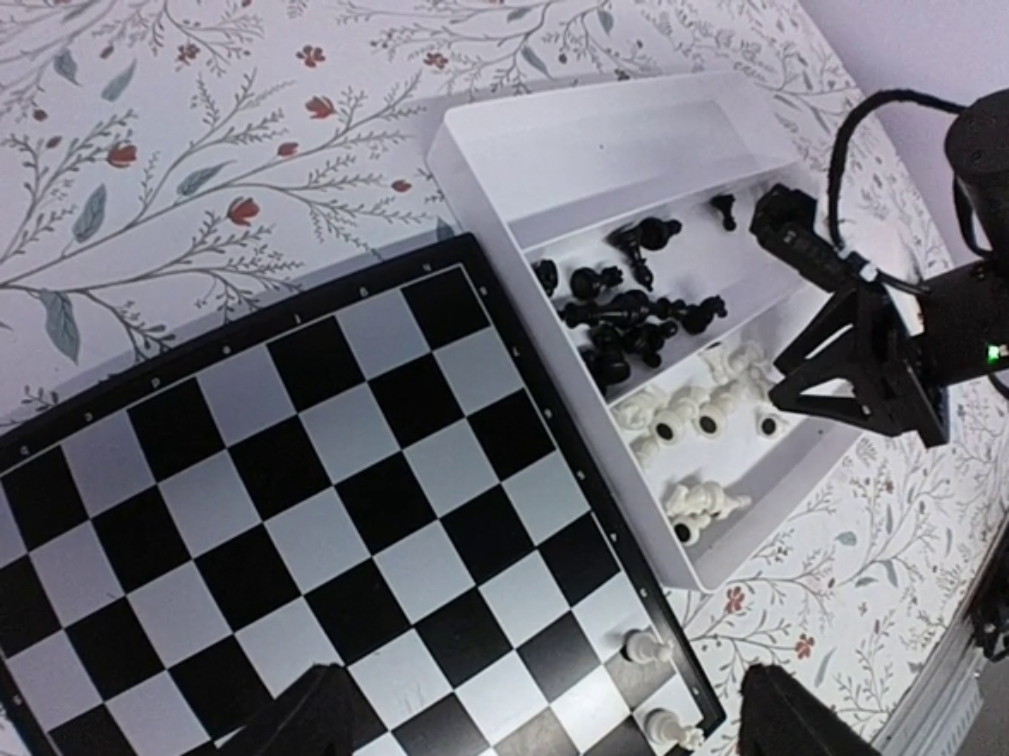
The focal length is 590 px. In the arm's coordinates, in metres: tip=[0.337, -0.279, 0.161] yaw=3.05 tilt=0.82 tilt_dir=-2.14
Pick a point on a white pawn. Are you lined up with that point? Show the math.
White pawn: at (664, 729)
Going straight down, the gripper lands at: (391, 617)
Error right in the picture ~ 0.125 m
Error up in the picture ~ -0.060 m
Picture right, in the arm's axes = (cos(yaw), sin(yaw)) = (cos(3.05), sin(3.05)) = (-0.996, 0.091)
Picture up, in the arm's axes = (-sin(yaw), cos(yaw)) = (-0.091, -0.996)
Move = error right * picture right + error up * picture up = 0.125 * (-0.996, 0.091) + (-0.060) * (-0.091, -0.996) = (-0.119, 0.071) m
New position = tip + move = (0.337, -0.279) + (-0.119, 0.071) = (0.218, -0.208) m
Length of the move = sqrt((-0.119)**2 + 0.071**2) = 0.139 m
Lined up (within 0.02 m)? 0.139 >= 0.02, so no
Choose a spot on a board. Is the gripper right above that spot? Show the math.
Board: at (352, 480)
Going straight down, the gripper lands at: (391, 617)
Error right in the picture ~ -0.018 m
Error up in the picture ~ 0.054 m
Picture right, in the arm's axes = (cos(yaw), sin(yaw)) = (cos(3.05), sin(3.05)) = (-0.996, 0.091)
Picture up, in the arm's axes = (-sin(yaw), cos(yaw)) = (-0.091, -0.996)
Move = error right * picture right + error up * picture up = -0.018 * (-0.996, 0.091) + 0.054 * (-0.091, -0.996) = (0.013, -0.055) m
New position = tip + move = (0.337, -0.279) + (0.013, -0.055) = (0.350, -0.334) m
Length of the move = sqrt(0.013**2 + (-0.055)**2) = 0.057 m
Lined up (within 0.02 m)? 0.057 >= 0.02, so no
